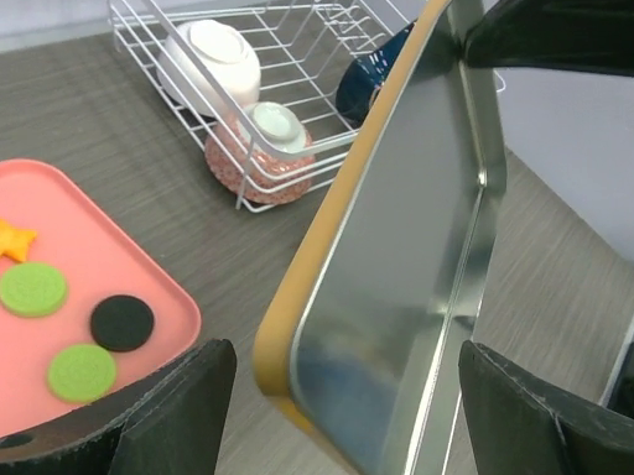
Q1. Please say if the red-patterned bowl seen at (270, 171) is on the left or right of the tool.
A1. left

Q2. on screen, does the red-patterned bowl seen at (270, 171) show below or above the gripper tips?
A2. Above.

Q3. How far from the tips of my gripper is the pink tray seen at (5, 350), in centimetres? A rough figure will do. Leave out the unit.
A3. 31

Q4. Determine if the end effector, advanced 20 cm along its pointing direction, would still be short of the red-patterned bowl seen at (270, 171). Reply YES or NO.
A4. YES.

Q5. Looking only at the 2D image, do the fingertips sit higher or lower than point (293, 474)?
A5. Higher.

